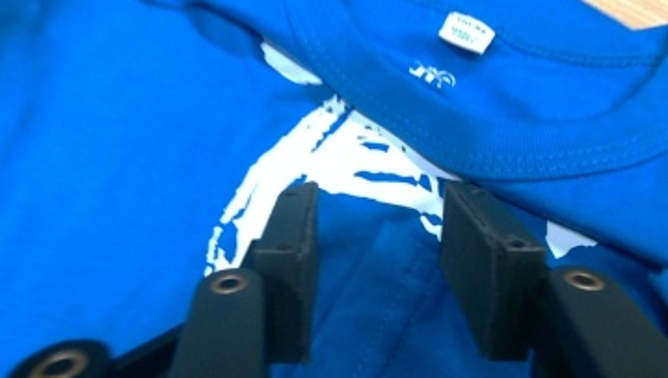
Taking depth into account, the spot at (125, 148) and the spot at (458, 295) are 9.0cm apart.
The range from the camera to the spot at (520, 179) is 8.6cm.
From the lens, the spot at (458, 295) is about 8.2cm away.
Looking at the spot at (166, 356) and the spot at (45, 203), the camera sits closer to the spot at (166, 356).
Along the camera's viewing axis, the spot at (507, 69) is 11.8cm out.
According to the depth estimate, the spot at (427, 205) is 10.0cm from the camera.
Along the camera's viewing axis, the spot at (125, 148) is 10.6cm out.
